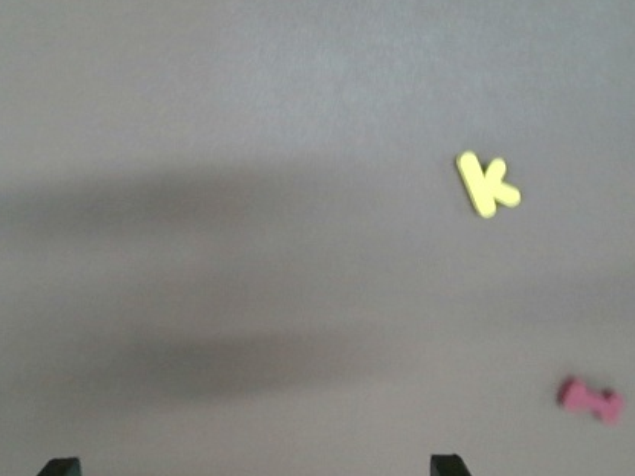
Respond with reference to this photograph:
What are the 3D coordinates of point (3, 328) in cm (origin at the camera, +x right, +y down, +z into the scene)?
(-16.4, 4.7, 30.1)

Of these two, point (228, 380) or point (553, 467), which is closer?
point (228, 380)

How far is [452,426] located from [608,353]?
9.4cm

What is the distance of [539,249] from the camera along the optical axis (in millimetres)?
313

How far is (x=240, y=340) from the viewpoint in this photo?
31.0cm

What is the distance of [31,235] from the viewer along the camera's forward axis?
29.4 cm

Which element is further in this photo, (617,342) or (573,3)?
(617,342)

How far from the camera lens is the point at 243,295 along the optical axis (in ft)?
1.005

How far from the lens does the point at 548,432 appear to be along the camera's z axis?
33.1 cm

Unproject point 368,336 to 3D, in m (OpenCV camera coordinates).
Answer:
(0.027, 0.052, 0.315)

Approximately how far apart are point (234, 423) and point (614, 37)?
27.8cm

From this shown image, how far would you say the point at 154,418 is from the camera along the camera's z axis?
1.031 ft

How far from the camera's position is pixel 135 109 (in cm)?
28.7

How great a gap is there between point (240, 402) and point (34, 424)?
0.112m

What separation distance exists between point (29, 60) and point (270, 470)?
0.810 feet

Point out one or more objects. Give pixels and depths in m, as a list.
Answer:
- small red letter (591, 400): 0.323 m

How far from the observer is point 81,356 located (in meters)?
0.306
